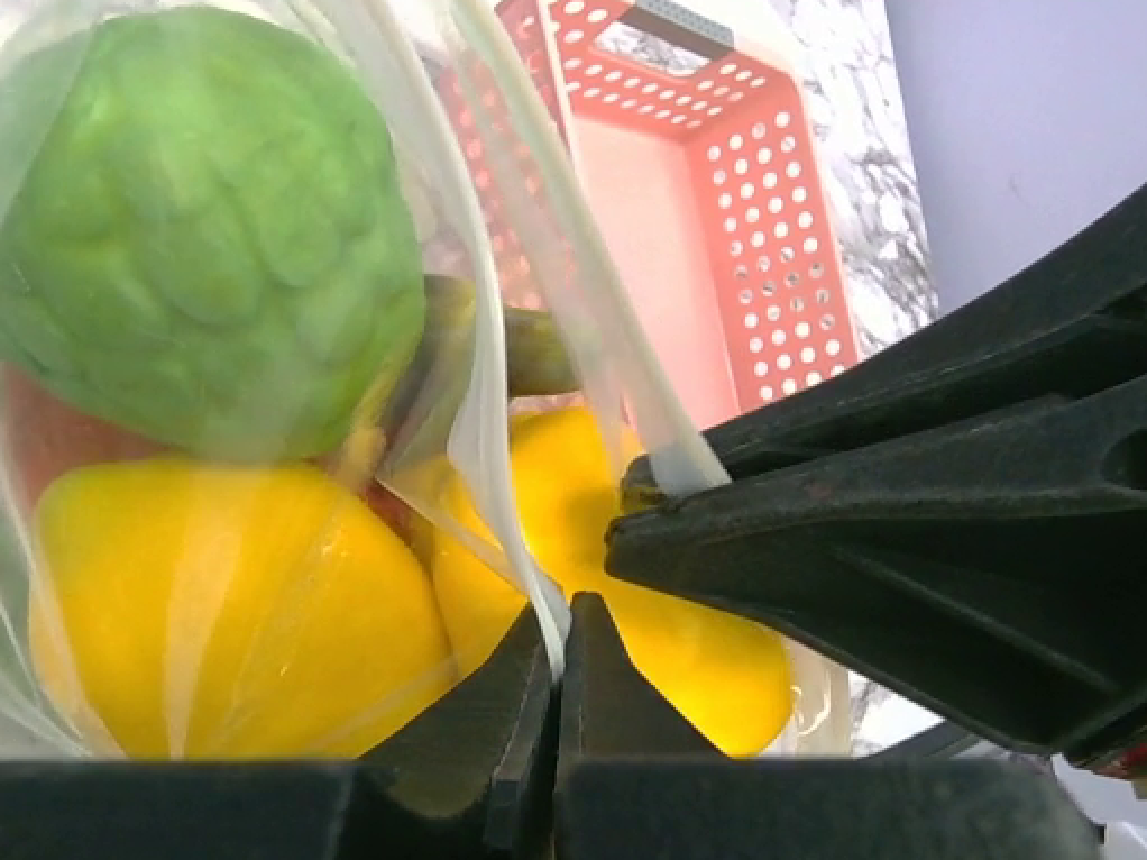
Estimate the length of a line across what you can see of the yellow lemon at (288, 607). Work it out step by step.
Physical span: about 7.0 cm
Opposite edges: (30, 607), (436, 607)
Span in the image = 436 - 30 = 406 px
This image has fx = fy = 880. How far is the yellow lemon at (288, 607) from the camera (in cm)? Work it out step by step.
Distance = focal length * physical span / span in the image = 880 * 7.0 / 406 = 15.2 cm
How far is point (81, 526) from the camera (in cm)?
15.2
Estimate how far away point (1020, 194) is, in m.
0.803
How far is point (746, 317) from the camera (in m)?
0.529
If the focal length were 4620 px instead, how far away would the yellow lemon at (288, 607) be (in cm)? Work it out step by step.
Distance = focal length * physical span / span in the image = 4620 * 7.0 / 406 = 79.7 cm
